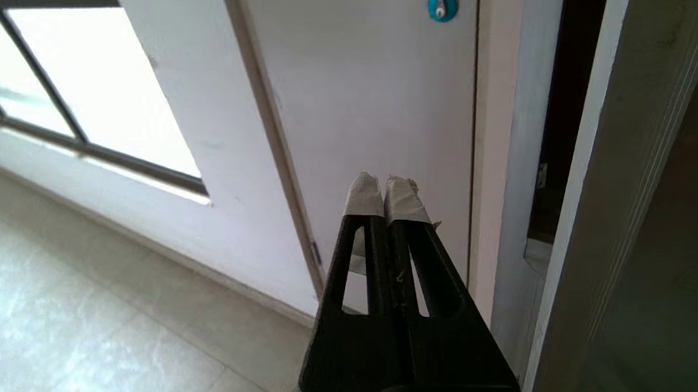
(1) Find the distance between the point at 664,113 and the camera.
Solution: about 0.171 meters
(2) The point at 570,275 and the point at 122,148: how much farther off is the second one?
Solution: about 1.624 meters
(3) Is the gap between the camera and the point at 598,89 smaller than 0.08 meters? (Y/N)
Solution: N
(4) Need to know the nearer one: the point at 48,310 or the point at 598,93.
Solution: the point at 598,93
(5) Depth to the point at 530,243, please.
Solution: about 0.591 meters
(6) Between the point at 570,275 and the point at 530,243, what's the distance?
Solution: about 0.374 meters
